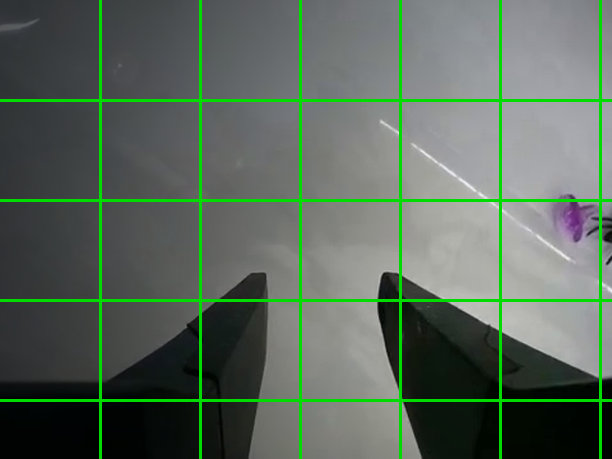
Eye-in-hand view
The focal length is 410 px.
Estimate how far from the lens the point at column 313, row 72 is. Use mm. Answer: roughly 198 millimeters
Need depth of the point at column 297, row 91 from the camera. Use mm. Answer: roughly 199 millimeters
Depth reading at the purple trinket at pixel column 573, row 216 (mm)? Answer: roughly 210 millimeters
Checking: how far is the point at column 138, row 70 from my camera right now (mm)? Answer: roughly 196 millimeters
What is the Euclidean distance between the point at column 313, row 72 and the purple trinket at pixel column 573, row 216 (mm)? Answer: roughly 146 millimeters
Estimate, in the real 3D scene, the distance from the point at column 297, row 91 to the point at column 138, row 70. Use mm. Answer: roughly 77 millimeters
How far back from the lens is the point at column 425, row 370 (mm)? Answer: roughly 83 millimeters
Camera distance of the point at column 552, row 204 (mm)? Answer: roughly 210 millimeters
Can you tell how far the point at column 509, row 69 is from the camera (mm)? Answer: roughly 199 millimeters
